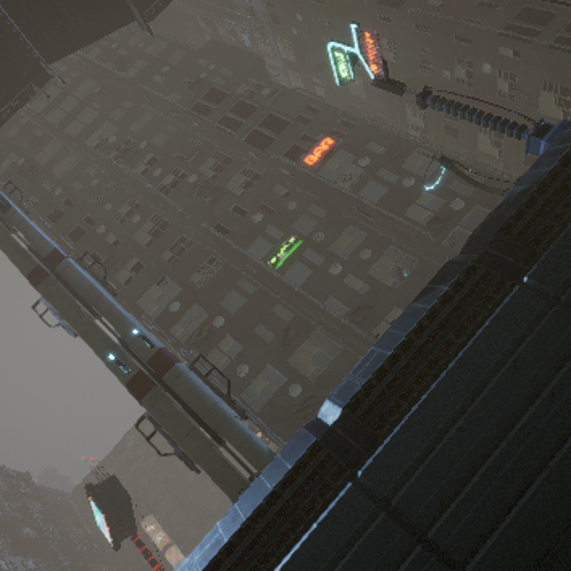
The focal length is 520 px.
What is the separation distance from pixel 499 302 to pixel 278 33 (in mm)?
39979

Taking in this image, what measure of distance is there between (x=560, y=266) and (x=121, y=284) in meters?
24.2

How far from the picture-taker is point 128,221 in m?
35.3

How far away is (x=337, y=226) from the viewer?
29.5 meters

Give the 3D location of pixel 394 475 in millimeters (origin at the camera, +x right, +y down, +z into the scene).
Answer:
(2341, 4116, 10690)

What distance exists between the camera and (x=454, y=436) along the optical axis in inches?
423

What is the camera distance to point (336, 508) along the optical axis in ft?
35.0

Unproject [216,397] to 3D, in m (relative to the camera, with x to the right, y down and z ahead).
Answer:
(-2.48, 4.12, 18.23)

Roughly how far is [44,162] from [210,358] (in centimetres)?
2619

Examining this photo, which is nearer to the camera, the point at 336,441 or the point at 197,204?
the point at 336,441

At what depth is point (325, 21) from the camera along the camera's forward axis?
40.8 meters

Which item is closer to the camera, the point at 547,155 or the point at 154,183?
the point at 547,155

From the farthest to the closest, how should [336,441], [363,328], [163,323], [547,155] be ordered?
[163,323] → [363,328] → [547,155] → [336,441]

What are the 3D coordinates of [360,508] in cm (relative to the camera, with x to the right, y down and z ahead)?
(160, 481, 1053)

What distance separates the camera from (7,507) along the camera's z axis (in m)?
61.2

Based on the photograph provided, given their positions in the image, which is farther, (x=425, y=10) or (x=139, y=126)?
(x=139, y=126)

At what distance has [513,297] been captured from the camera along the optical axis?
1201cm

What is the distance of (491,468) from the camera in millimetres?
10180

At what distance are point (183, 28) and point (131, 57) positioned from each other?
57.9ft

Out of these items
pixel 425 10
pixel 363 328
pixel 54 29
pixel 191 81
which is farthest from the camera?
pixel 191 81

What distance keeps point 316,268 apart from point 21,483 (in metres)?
59.9

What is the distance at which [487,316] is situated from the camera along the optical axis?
40.7 feet

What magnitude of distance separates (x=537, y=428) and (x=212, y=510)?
229 ft
